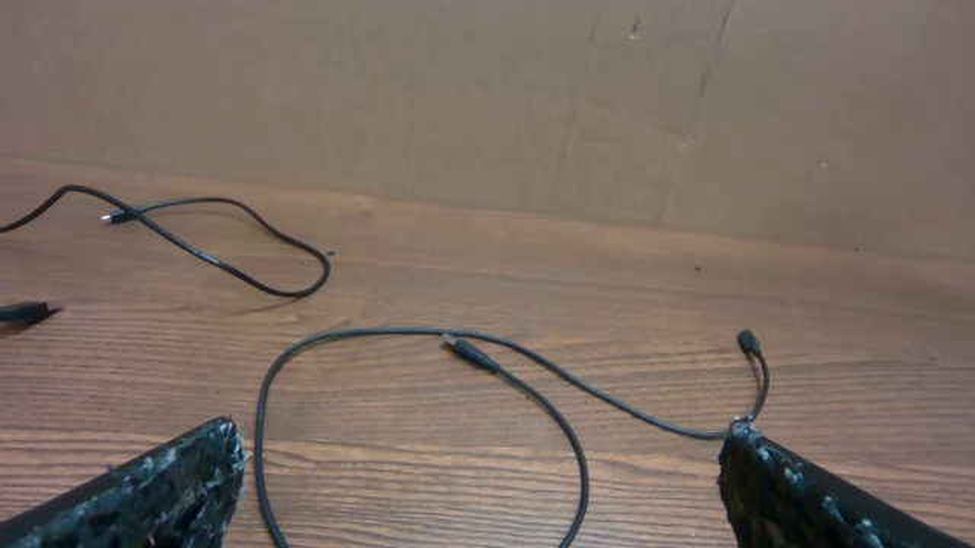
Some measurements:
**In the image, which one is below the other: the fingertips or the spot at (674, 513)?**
The spot at (674, 513)

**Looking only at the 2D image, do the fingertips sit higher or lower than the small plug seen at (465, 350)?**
Lower

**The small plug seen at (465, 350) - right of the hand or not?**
Nope

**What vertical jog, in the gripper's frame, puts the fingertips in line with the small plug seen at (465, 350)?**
5.6 in down

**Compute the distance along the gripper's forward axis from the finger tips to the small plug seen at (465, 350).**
9.3 in

